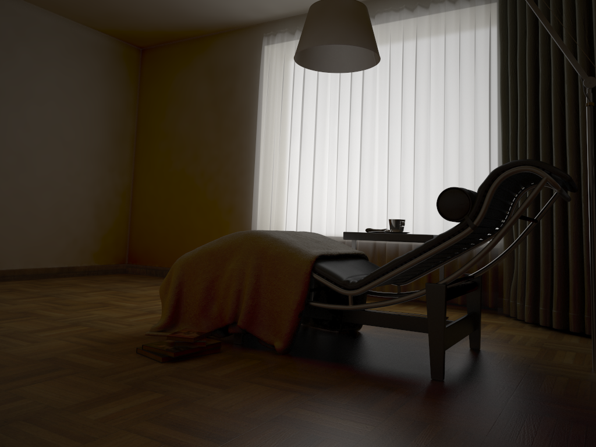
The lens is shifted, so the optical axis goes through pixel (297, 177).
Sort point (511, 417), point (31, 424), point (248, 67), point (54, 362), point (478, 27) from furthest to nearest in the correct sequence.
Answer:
1. point (248, 67)
2. point (478, 27)
3. point (54, 362)
4. point (511, 417)
5. point (31, 424)

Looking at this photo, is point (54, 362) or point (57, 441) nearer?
point (57, 441)

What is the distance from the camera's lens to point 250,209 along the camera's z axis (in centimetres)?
474

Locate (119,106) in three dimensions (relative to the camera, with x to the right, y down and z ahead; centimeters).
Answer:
(-190, -75, 547)

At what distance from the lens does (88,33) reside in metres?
5.16

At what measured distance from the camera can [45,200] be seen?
15.5ft

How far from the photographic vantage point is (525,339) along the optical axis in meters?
2.65

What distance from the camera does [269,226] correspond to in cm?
455

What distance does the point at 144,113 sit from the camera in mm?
5609

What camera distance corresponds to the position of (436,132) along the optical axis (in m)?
3.85

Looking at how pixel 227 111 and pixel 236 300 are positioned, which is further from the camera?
pixel 227 111

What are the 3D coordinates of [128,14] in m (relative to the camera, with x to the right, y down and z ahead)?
(-1.58, -1.52, 4.81)

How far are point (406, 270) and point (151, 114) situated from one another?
4113 mm

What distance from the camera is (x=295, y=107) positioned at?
4.50 meters

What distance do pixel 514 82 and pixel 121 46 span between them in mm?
4019

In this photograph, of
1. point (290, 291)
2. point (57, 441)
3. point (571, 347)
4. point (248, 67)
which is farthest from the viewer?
point (248, 67)

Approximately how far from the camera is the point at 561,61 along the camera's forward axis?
9.93ft

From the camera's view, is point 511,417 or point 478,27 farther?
point 478,27

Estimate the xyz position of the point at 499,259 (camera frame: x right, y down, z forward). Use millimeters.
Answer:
(911, 374, 2329)

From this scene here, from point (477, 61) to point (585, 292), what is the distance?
1759mm

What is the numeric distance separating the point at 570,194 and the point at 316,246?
1.52 m

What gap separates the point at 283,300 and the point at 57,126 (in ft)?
11.8

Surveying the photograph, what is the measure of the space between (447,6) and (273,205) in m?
2.14
